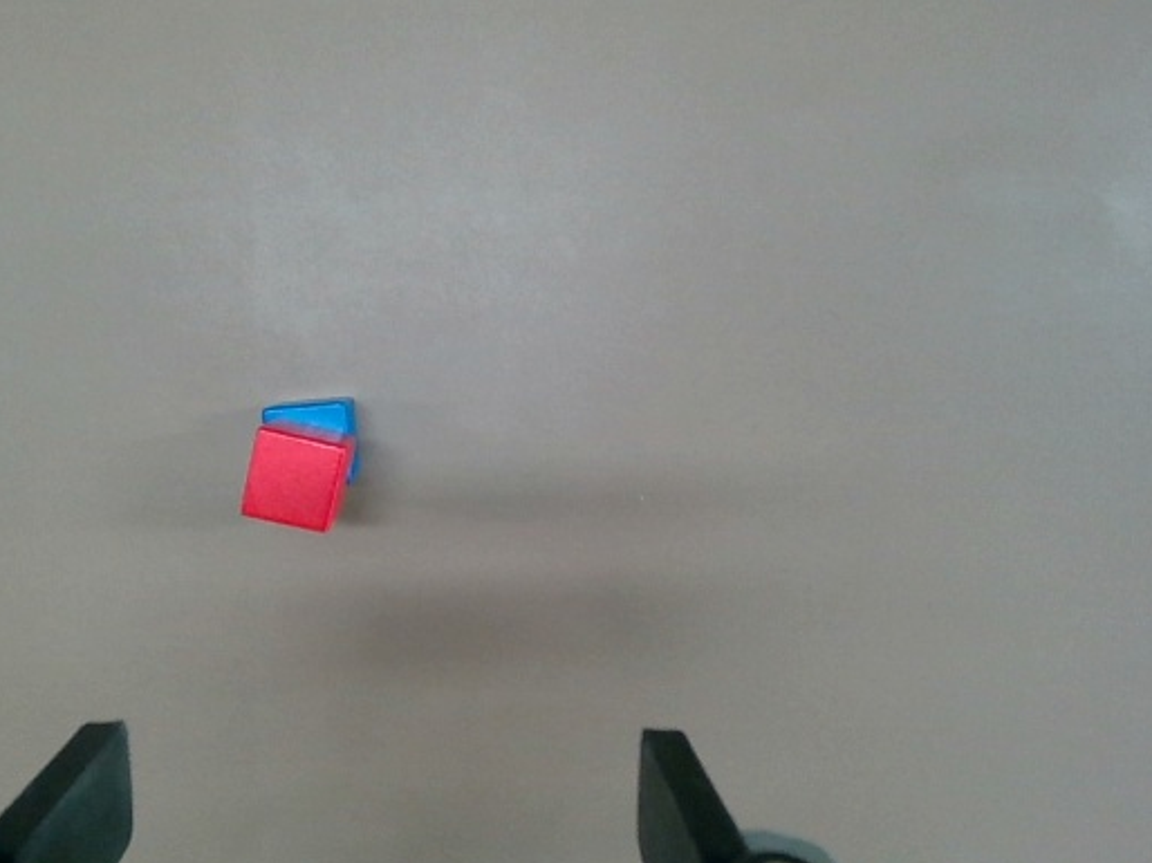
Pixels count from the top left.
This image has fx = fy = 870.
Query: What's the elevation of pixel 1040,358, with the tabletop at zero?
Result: It's 0.0 cm up.
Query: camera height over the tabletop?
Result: It's 55.6 cm up.
